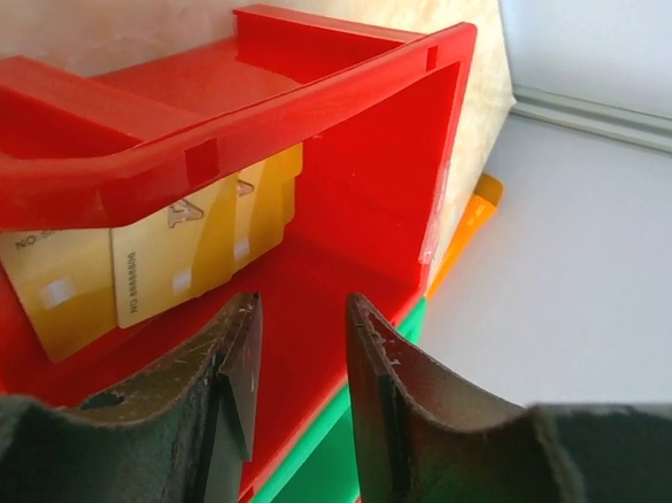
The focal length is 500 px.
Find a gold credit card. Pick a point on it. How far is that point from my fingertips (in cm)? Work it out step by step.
Where the fingertips would meet: at (299, 299), depth: about 14.9 cm
Gold credit card: at (56, 262), depth: about 14.8 cm
Ahead = object depth - fingertip depth = 14.8 - 14.9 = -0.1 cm
Right of the fingertips: about -7.3 cm
Down from the fingertips: about -1.1 cm
Total distance = sqrt(ahead^2 + right^2 + down^2) = sqrt((-0.1)^2 + (-7.3)^2 + (-1.1)^2) = 7.4 cm
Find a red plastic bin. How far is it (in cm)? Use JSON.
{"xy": [98, 123], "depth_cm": 8.9}
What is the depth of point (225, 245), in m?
0.20
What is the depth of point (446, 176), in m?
0.19
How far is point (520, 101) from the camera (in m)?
0.59
